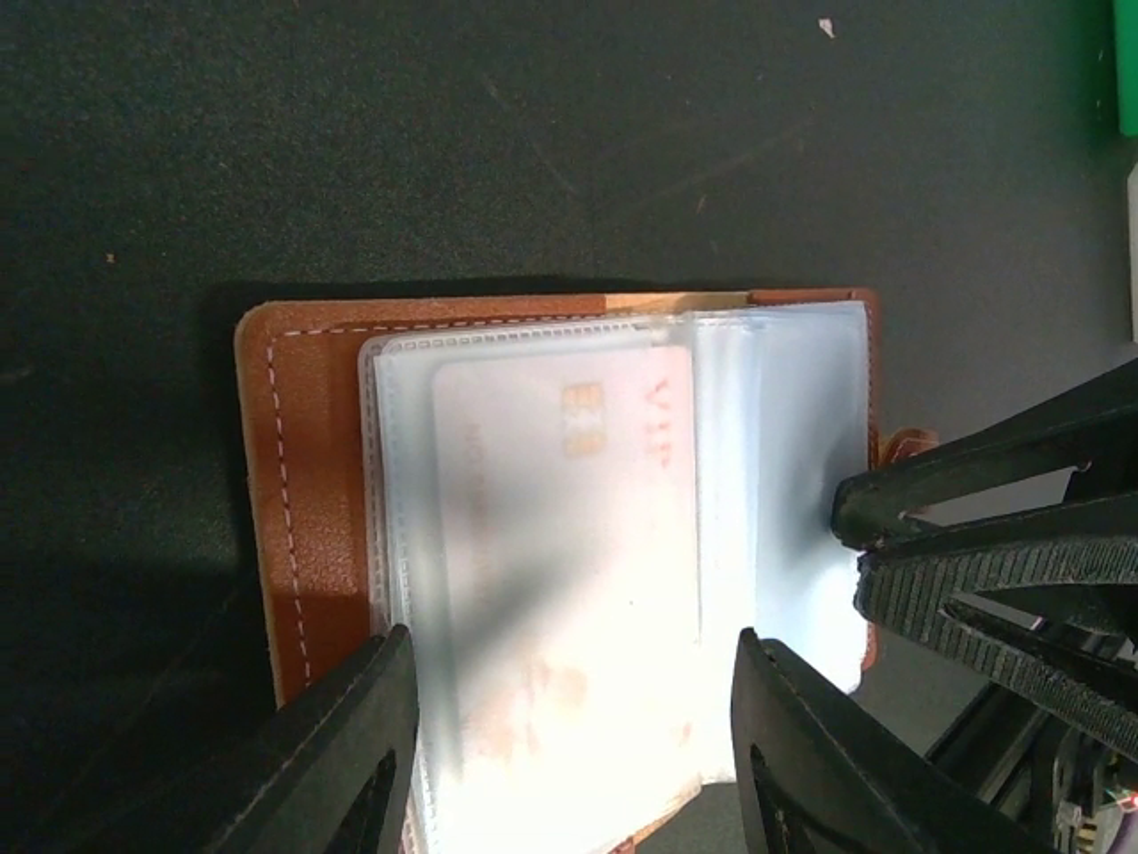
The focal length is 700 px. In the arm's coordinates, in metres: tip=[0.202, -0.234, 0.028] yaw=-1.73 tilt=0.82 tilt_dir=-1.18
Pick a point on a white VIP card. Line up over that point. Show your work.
White VIP card: pixel (566, 454)
Where the gripper would land: (520, 649)
Offset right in the picture ≈ 0.008 m
Offset up in the picture ≈ 0.029 m
Picture right, in the arm's axes = (cos(yaw), sin(yaw)) = (cos(-1.73), sin(-1.73)) = (-0.159, -0.987)
Picture up, in the arm's axes = (-sin(yaw), cos(yaw)) = (0.987, -0.159)
Move = offset right · picture right + offset up · picture up = 0.008 · (-0.159, -0.987) + 0.029 · (0.987, -0.159) = (0.027, -0.013) m
Target = tip + move = (0.202, -0.234) + (0.027, -0.013) = (0.229, -0.247) m
Length of the move = √(0.027² + (-0.013)²) = 0.030 m
Lined up before moving (within 0.02 m)? 0.030 ≥ 0.02, so no
